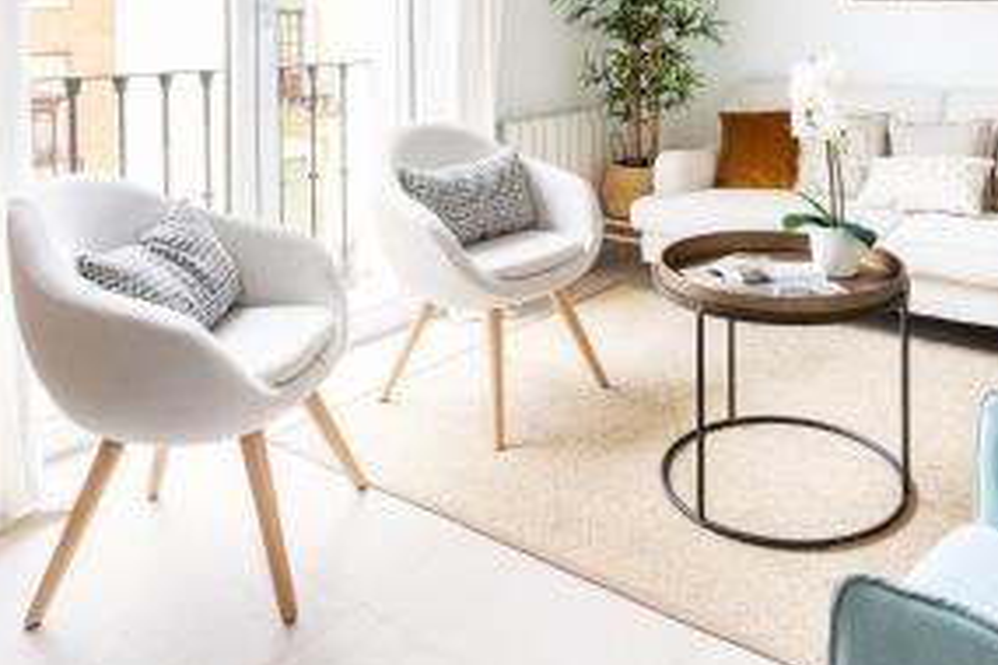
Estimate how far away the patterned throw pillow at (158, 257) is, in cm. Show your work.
Edge pixels: (81, 276), (203, 210)
Physical size ≈ 32.1 cm
Size in the image = √((203 - 81)² + (276 - 210)²) = 139 px
Focal length ≈ 1060 px
Distance = focal length · physical size / size in the image = 1060 · 32.1 / 139 = 244.8 cm
